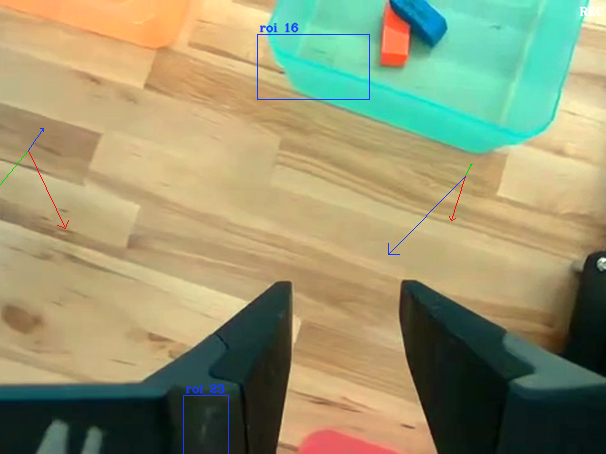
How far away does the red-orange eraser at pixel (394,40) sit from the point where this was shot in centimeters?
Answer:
31.5 cm
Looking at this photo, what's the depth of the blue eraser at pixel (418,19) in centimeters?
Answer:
30.9 cm
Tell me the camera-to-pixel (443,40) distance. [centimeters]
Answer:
32.2 cm
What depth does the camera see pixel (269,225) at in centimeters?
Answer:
31.1 cm
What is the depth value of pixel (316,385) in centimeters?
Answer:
29.6 cm
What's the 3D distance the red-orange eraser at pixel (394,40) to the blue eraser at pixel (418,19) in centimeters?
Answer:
2.3 cm
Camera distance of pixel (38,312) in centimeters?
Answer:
31.1 cm
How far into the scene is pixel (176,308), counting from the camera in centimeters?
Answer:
30.7 cm
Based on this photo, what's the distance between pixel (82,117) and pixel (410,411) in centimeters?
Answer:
33.7 cm
